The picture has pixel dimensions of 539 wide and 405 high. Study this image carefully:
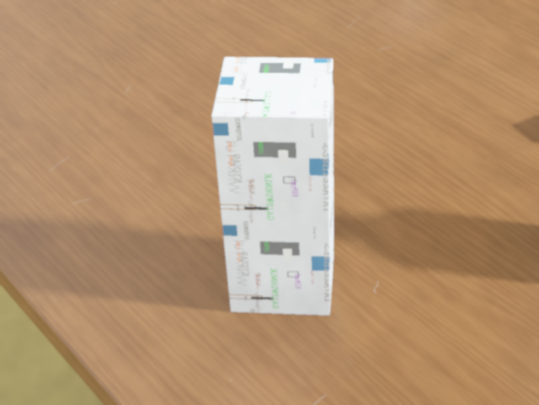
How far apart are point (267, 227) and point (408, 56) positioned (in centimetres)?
38.6

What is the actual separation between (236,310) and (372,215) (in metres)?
0.156

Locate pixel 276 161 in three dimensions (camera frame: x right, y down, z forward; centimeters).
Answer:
(0.5, -2.8, 72.7)

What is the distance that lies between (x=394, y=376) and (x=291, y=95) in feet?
0.721

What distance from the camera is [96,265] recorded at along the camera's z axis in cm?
87.6

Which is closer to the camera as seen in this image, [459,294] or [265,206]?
[265,206]

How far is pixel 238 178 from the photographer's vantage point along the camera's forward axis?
74.0 centimetres

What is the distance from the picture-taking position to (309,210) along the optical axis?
2.471 feet

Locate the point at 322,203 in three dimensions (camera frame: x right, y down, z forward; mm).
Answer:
(37, 1, 748)

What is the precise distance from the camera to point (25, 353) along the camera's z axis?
79.58 inches

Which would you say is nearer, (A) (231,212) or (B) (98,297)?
(A) (231,212)

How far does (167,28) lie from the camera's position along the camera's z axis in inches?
45.15

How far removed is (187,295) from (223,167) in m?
0.152

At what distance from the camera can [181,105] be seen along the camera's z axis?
3.409ft

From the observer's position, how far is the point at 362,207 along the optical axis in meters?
0.916

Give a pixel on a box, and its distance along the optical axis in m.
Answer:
[276, 182], 0.739 m

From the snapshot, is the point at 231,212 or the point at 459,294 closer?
the point at 231,212

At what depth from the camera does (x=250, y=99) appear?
0.716 m
